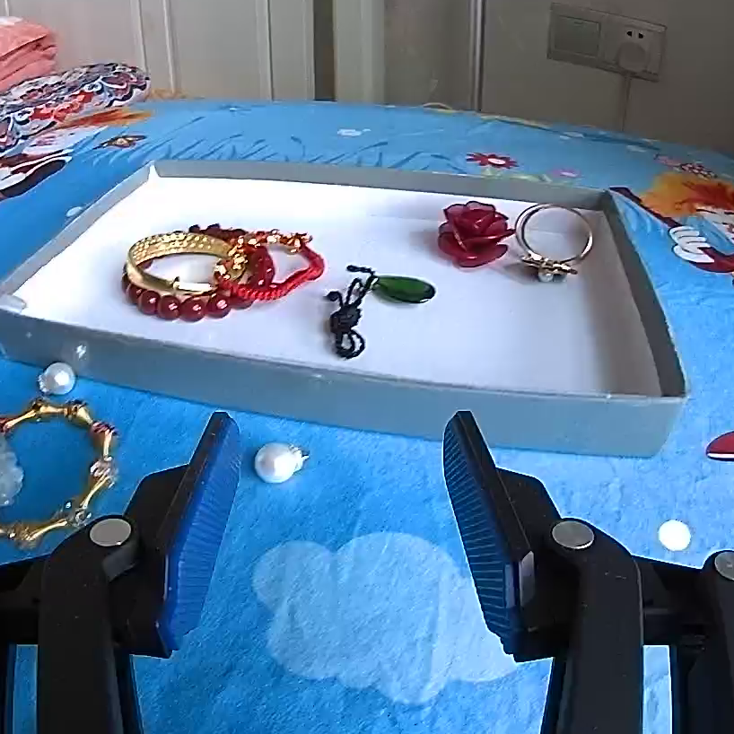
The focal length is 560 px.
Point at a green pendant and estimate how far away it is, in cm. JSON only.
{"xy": [405, 289], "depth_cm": 26.1}
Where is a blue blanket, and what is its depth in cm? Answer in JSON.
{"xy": [339, 711], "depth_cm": 11.8}
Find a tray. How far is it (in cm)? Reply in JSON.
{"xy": [573, 366], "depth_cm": 22.3}
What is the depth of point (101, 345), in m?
0.21
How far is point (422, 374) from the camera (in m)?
0.23
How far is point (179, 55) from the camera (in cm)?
100.7
